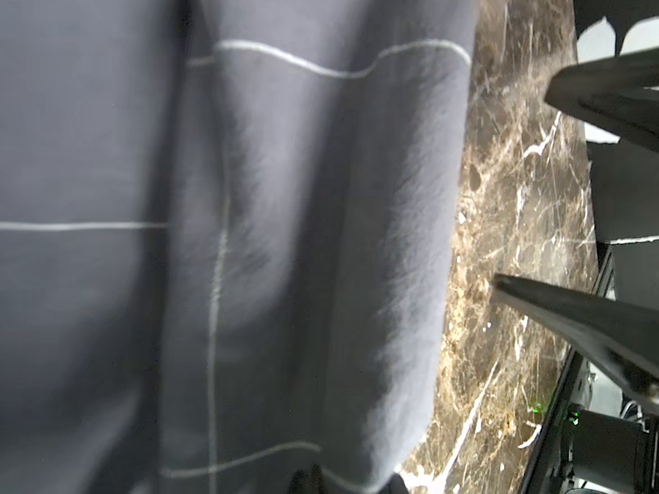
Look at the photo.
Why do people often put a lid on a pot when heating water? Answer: The lid traps heat, so the water boils sooner.
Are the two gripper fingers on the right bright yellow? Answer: No, the gripper fingers are dark grey or black.
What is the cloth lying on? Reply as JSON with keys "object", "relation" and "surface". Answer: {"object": "cloth", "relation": "on", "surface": "brown marbled surface"}
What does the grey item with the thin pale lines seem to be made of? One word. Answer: Fabric
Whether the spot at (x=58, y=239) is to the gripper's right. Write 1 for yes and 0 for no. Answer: 0
